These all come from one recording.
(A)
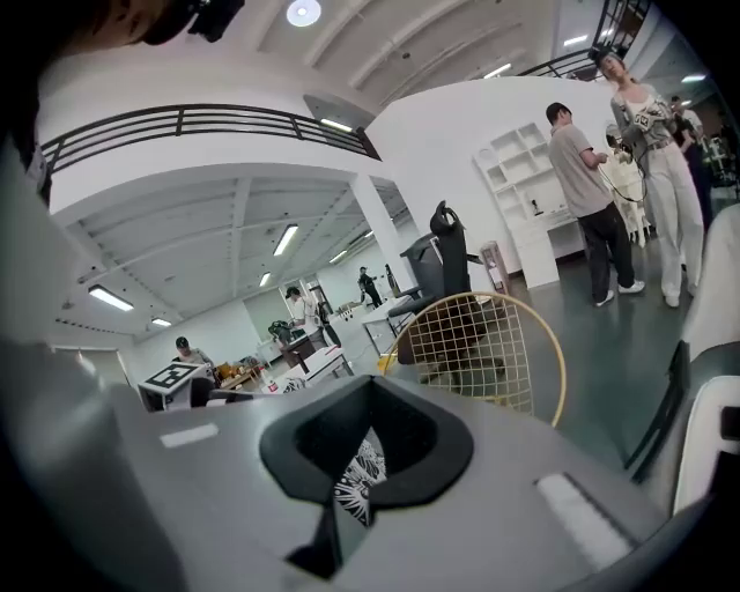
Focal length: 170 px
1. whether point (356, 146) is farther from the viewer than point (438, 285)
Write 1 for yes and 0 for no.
1
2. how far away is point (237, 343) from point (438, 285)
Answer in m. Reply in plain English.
Between point (438, 285) and point (237, 343), the distance is 5.79m.
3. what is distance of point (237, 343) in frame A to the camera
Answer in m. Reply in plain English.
Point (237, 343) in frame A lies at roughly 4.42m from the camera.
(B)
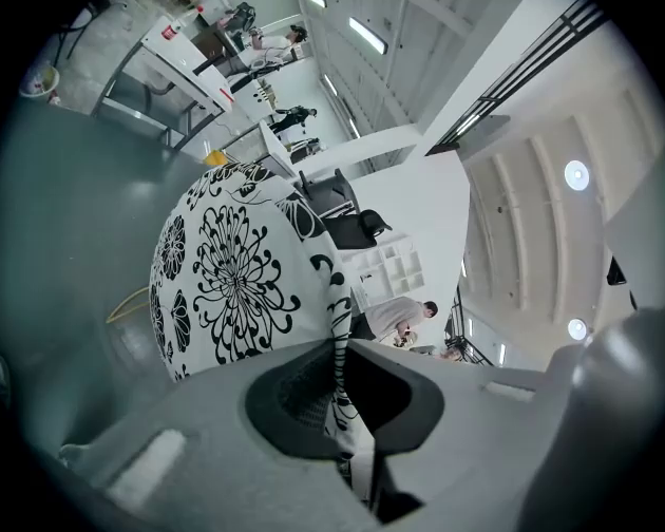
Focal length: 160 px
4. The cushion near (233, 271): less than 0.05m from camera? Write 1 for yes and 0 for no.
0
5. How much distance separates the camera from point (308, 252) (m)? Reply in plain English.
Relative to the camera, point (308, 252) sits at a depth of 0.09m.
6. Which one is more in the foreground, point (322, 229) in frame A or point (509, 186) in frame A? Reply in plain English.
Of point (509, 186) in frame A and point (322, 229) in frame A, the one nearer the lens is point (509, 186) in frame A.
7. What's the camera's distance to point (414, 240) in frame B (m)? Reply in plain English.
Point (414, 240) in frame B appears at a camera distance of 2.62m.
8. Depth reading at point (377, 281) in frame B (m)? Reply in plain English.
Measured from the camera, point (377, 281) in frame B is 2.76m away.
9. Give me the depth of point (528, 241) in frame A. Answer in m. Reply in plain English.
The camera is separated from point (528, 241) in frame A by 1.49m.
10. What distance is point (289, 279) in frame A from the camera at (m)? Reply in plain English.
The camera is separated from point (289, 279) in frame A by 5.26m.
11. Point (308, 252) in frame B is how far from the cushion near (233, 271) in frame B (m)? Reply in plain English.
Measured in 3D, the distance from the cushion near (233, 271) in frame B to point (308, 252) in frame B is 0.06m.
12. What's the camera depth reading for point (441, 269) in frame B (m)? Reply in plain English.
Point (441, 269) in frame B has a depth from the camera of 2.66m.
